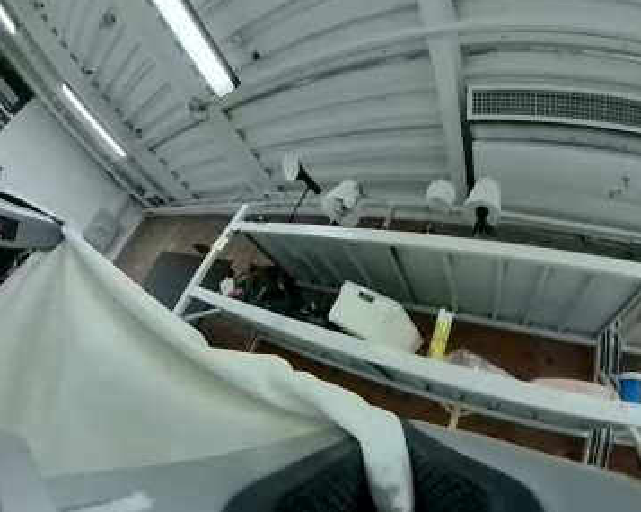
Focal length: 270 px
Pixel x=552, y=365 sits 87.3 centimeters from the camera.
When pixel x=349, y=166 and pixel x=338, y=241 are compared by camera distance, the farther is pixel x=349, y=166.
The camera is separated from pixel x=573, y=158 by 89.4 centimeters.
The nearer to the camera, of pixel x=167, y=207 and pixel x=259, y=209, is pixel x=259, y=209.
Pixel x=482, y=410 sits 90.6 centimeters from the camera.
